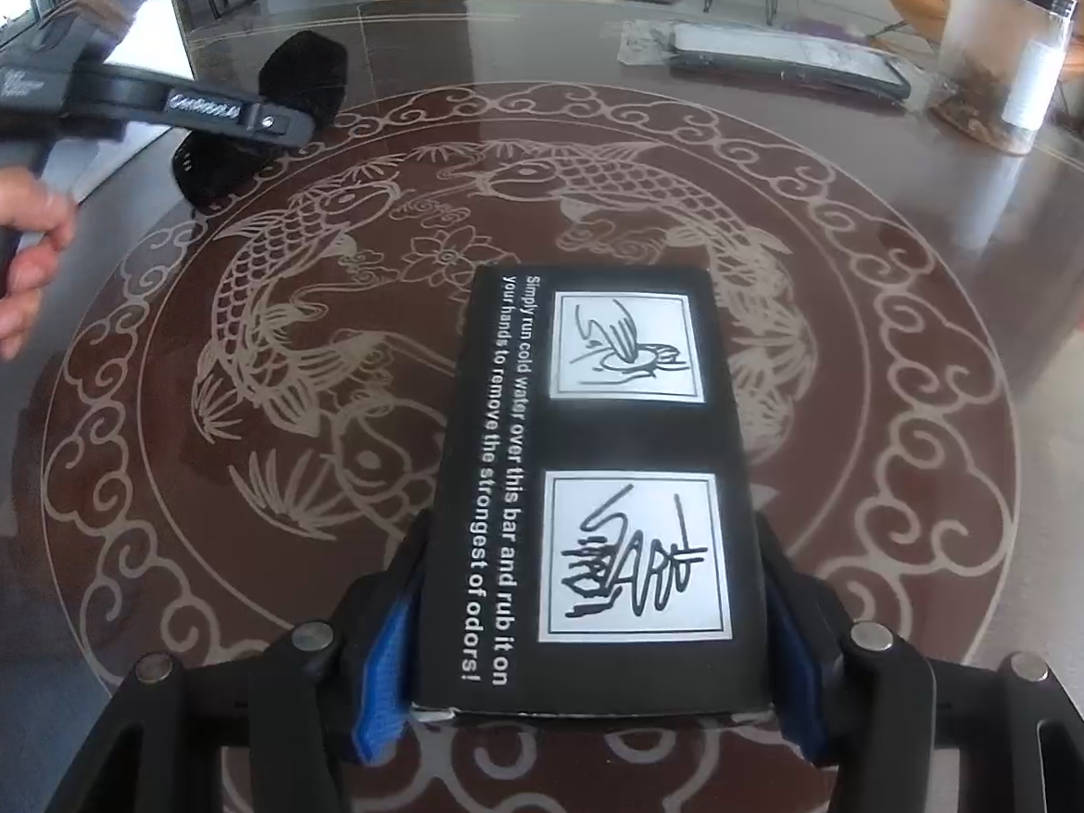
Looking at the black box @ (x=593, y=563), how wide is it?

5.5 centimetres

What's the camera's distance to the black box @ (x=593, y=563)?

8.9 centimetres

